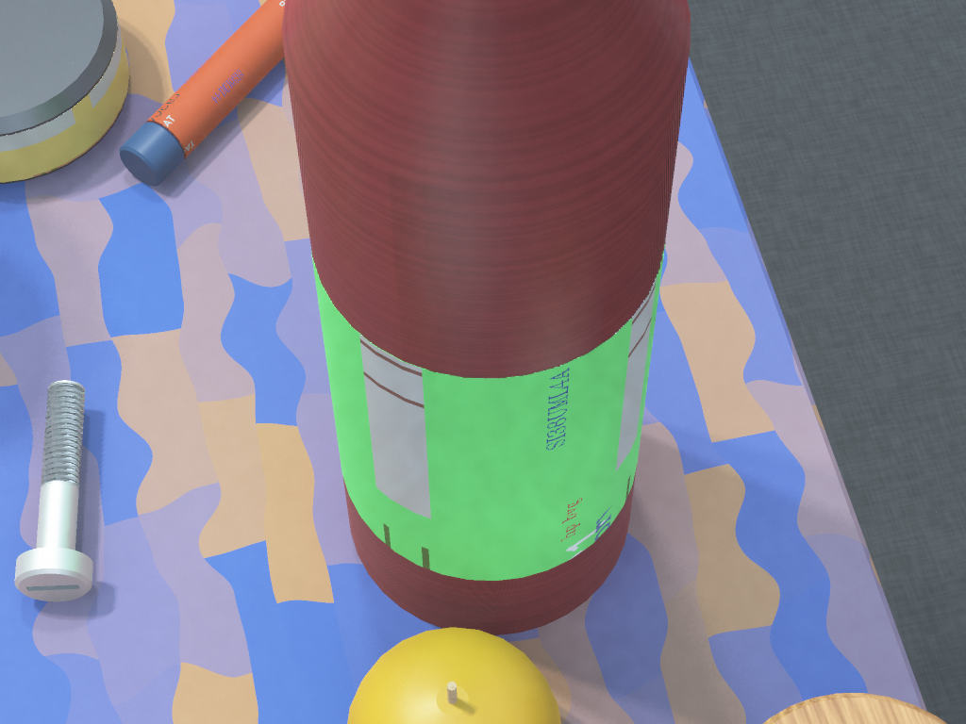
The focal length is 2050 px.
Tell me if the bolt at (58, 505) is nearer to the camera than 90 centimeters.
Answer: yes
How far would I have to move to get from pixel (726, 326) to the bolt at (58, 505) in a straight line? Measure in cm.
Answer: approx 22.2 centimeters
What's the camera's distance to pixel (152, 192)? Measure in cm.
Answer: About 70.3 centimeters.
What's the z-distance of pixel (867, 681) from the camera? Measure in cm.
Answer: Close to 61.2 centimeters.
Straight-line distance, pixel (16, 183) to pixel (94, 93)? Measure in cm.
Answer: approx 4.4 centimeters
